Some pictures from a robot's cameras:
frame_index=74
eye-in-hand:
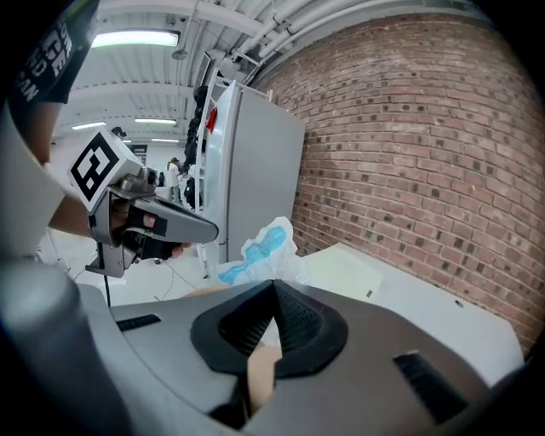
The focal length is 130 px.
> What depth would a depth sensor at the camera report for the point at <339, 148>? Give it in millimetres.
~702 mm
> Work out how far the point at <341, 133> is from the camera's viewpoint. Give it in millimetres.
~676 mm
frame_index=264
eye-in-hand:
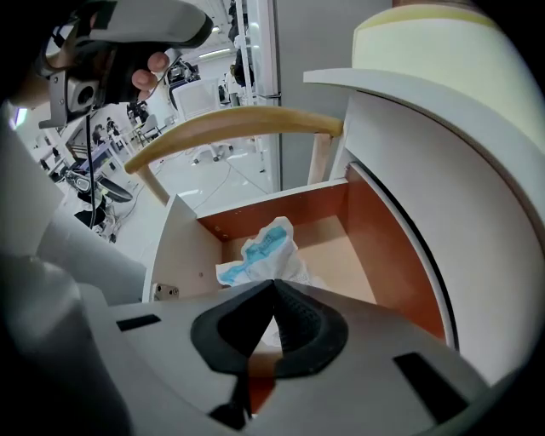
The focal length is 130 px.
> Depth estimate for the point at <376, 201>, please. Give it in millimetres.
~144 mm
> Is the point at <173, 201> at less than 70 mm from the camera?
No
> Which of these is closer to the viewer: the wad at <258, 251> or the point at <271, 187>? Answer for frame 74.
The wad at <258, 251>
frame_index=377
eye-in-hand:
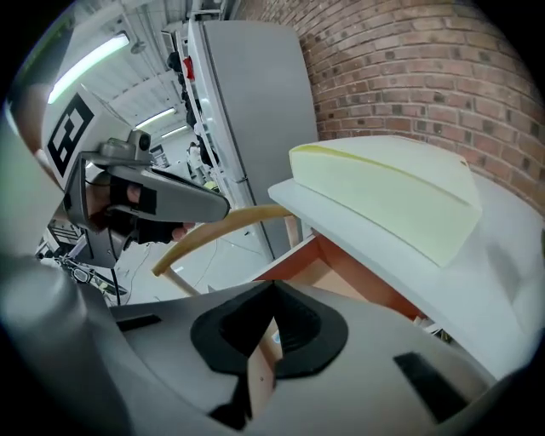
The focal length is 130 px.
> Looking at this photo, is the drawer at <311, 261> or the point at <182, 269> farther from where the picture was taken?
The point at <182, 269>
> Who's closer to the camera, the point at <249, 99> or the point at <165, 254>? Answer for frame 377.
The point at <165, 254>
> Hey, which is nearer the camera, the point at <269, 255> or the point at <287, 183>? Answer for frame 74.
The point at <269, 255>
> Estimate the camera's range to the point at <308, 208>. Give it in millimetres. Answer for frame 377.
~170 mm
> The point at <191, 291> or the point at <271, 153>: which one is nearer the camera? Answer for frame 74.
The point at <271, 153>
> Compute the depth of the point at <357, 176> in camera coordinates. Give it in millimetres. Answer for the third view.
~115 mm
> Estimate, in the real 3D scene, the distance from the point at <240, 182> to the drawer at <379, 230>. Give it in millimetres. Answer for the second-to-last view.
~1121 mm
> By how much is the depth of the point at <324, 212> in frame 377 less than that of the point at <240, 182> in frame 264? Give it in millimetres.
970 mm
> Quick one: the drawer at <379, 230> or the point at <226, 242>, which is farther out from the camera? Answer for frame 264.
The point at <226, 242>
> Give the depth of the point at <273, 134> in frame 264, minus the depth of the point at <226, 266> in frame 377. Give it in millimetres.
-524 mm
